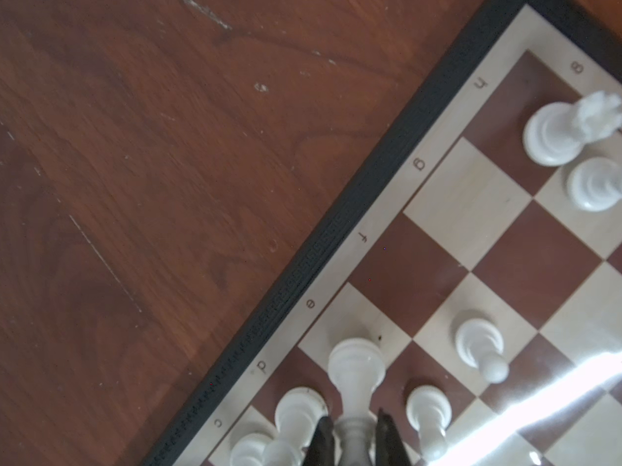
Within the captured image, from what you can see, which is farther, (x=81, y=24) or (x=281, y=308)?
(x=81, y=24)

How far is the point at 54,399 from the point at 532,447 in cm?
22.4

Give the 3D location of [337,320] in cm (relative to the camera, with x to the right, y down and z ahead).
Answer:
(1.1, 3.2, 12.8)

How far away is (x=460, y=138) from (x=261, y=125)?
0.082 m

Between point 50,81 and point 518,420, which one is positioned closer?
point 518,420

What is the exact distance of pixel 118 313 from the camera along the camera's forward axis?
0.173m

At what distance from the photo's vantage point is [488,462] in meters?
0.118

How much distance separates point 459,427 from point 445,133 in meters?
0.104

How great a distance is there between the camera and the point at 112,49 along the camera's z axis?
0.162m

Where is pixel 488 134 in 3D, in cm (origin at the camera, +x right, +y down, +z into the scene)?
(6.2, -3.2, 10.9)

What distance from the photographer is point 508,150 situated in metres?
0.107

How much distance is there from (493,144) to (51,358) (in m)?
0.224

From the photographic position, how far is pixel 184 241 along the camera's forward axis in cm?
16.1

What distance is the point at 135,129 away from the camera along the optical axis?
6.39 inches

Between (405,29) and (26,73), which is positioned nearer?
(405,29)

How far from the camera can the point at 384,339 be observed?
124mm

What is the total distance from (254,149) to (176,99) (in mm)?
41

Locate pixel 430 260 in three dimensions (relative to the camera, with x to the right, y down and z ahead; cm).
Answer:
(4.4, 1.0, 11.7)

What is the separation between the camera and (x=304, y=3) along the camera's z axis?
0.454ft

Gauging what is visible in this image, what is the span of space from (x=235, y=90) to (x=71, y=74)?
7.8 cm

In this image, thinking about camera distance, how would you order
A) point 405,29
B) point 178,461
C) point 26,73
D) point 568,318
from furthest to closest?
point 26,73 > point 178,461 > point 405,29 > point 568,318

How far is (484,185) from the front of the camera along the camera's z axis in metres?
0.110

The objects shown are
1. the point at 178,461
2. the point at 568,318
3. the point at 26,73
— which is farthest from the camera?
the point at 26,73
